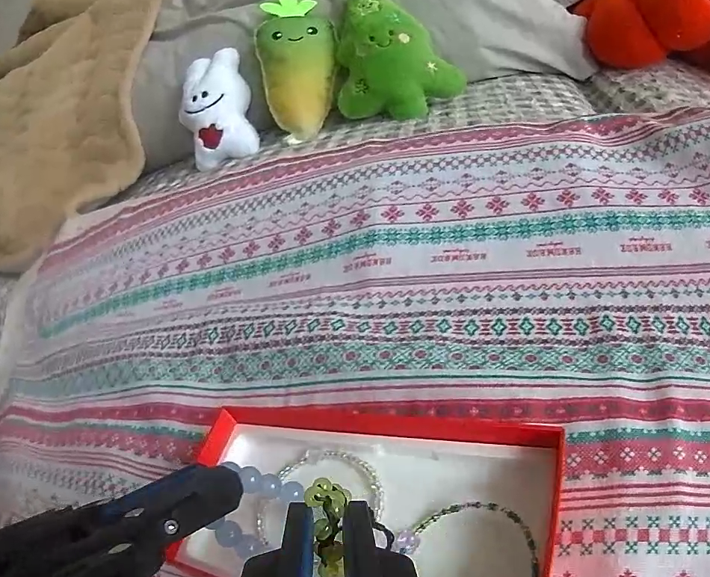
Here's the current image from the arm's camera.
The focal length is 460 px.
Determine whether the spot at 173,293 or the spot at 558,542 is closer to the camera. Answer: the spot at 558,542
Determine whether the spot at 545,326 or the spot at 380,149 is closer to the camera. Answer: the spot at 545,326
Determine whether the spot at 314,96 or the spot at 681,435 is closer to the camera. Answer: the spot at 681,435
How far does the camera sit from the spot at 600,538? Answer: approx. 16.7 centimetres
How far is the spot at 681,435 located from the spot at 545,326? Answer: approx. 11.2 centimetres
